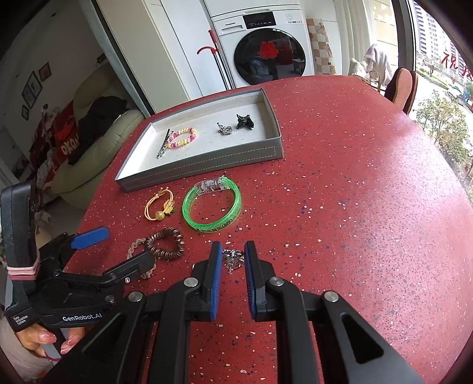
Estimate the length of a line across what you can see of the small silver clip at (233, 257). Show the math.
True size ≈ 1.5 cm
Edge pixels: (233, 249), (233, 270)
Apparent size = 270 − 249 = 21 px
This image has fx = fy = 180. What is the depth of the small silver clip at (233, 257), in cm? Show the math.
Depth = focal length × true size / apparent size = 180 × 1.5 / 21 = 12.9 cm
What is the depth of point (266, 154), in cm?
23.6
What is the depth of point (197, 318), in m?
0.06
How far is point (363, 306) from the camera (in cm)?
11.0
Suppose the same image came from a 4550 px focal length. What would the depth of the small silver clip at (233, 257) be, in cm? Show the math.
Depth = focal length × true size / apparent size = 4550 × 1.5 / 21 = 325.0 cm
